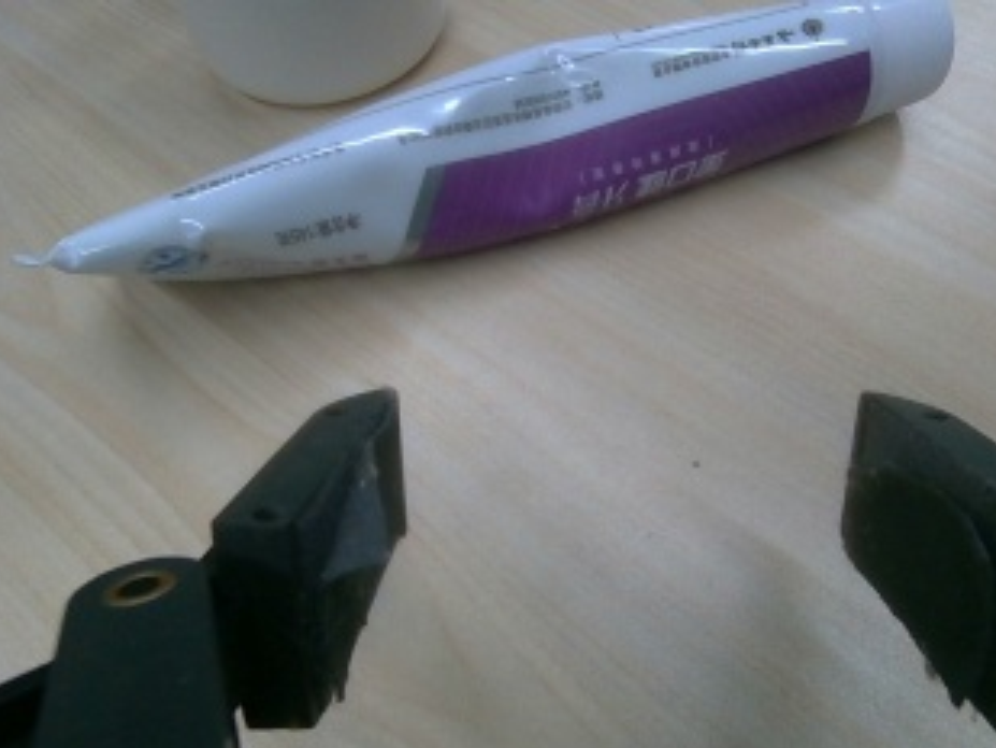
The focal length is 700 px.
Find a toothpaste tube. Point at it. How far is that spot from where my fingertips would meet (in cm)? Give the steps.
Where the fingertips would meet: pixel (615, 427), depth ≈ 11.2 cm
Toothpaste tube: pixel (581, 127), depth ≈ 14.9 cm
Ahead = object depth − fingertip depth = 14.9 − 11.2 = 3.7 cm
Right of the fingertips ≈ -0.4 cm
Down from the fingertips ≈ -6.2 cm
Total distance = √(ahead² + right² + down²) = √(3.7² + (-0.4)² + (-6.2)²) = 7.2 cm
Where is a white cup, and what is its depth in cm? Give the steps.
Pixel: (301, 53)
Opposite edges: (204, 53), (423, 53)
Size in the image = 423 − 204 = 219 px
Actual size ≈ 5.6 cm
Depth = focal length × actual size / size in the image = 700 × 5.6 / 219 = 17.9 cm
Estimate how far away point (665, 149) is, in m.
0.153
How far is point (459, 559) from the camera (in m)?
0.128
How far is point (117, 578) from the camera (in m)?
0.064
